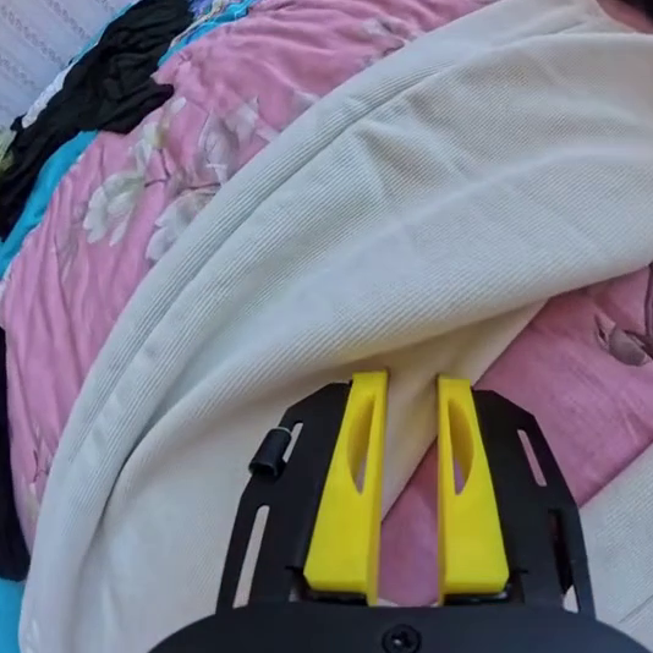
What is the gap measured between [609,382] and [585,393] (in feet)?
0.051

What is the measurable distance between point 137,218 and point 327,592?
329 mm

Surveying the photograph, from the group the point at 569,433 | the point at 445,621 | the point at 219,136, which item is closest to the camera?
the point at 445,621

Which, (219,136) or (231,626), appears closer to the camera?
(231,626)

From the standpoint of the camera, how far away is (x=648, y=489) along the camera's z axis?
0.097 m

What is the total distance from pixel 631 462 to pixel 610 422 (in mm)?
23

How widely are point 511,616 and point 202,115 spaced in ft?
1.305

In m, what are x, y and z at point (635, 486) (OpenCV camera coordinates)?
(0.139, 0.072, 0.101)

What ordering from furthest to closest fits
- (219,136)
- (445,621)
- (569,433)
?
(219,136)
(569,433)
(445,621)

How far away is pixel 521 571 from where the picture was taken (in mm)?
49

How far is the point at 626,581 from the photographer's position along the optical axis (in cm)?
8.7

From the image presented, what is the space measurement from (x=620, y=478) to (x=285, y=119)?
0.332 meters

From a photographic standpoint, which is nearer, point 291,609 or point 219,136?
point 291,609

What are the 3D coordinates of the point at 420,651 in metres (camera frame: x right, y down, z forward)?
(0.011, 0.050, 0.036)

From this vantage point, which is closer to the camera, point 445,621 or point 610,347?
point 445,621

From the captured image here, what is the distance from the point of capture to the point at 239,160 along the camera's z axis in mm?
263

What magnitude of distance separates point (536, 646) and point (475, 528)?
30mm

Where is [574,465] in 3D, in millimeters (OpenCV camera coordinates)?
(112, 63, 120)

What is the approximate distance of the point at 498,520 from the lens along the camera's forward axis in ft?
0.197

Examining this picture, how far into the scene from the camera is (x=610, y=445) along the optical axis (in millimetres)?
115

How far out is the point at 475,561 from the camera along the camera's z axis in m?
0.053

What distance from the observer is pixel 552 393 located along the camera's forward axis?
0.435 ft

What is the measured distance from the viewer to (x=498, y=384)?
14.4cm
